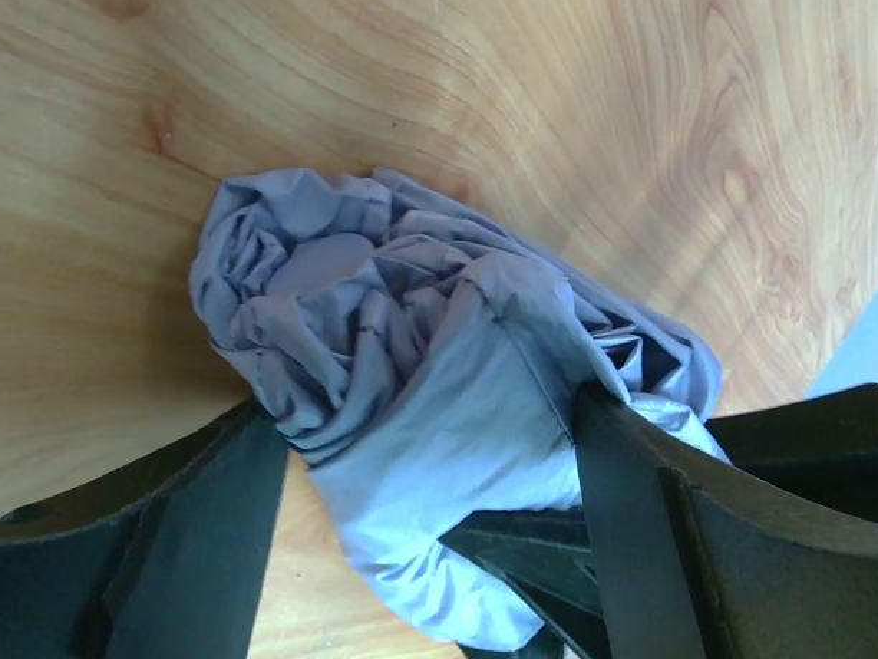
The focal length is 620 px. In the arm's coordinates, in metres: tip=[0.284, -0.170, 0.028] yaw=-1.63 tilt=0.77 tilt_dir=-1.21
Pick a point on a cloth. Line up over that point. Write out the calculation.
Cloth: pixel (413, 335)
Spot straight below the gripper: (429, 392)
Gap right in the picture ≈ -0.011 m
Gap up in the picture ≈ 0.025 m
Picture right, in the arm's axes = (cos(yaw), sin(yaw)) = (cos(-1.63), sin(-1.63)) = (-0.059, -0.998)
Picture up, in the arm's axes = (-sin(yaw), cos(yaw)) = (0.998, -0.059)
Move = gap right × picture right + gap up × picture up = -0.011 × (-0.059, -0.998) + 0.025 × (0.998, -0.059) = (0.026, 0.010) m
Goal = tip + move = (0.284, -0.170) + (0.026, 0.010) = (0.310, -0.160) m
Length of the move = √(0.026² + 0.010²) = 0.028 m
Lined up before the move (within 0.02 m)? 0.028 ≥ 0.02, so no
